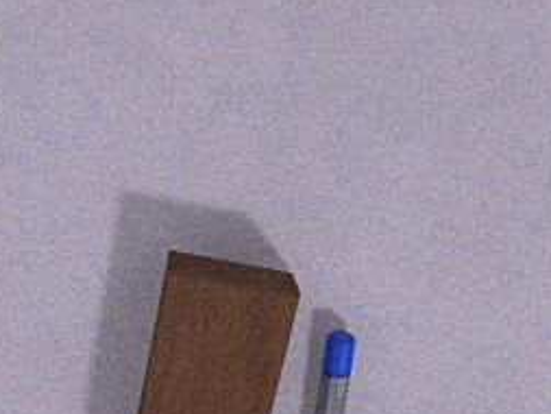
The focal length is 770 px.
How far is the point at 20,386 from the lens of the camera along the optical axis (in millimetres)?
205

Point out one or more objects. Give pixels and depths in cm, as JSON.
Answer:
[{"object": "block", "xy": [210, 382], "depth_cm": 19.1}]

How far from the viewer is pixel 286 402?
0.703 feet

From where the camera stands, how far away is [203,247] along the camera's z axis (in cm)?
20.3

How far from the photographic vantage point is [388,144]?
0.663 feet

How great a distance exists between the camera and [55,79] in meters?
0.190

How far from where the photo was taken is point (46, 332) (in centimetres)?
20.3

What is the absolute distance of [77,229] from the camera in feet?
0.650
